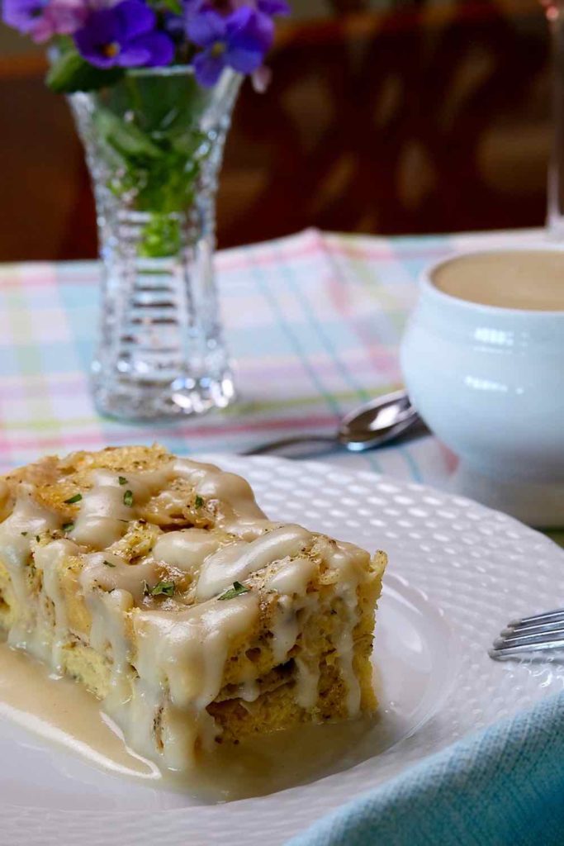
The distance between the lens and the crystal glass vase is 0.786 m.
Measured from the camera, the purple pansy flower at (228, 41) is 0.744 m away.
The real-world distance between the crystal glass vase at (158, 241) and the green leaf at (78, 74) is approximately 0.079 m.
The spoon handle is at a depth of 0.757 m.
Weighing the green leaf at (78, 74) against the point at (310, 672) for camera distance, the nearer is the point at (310, 672).
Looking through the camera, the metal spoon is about 0.769 m away.
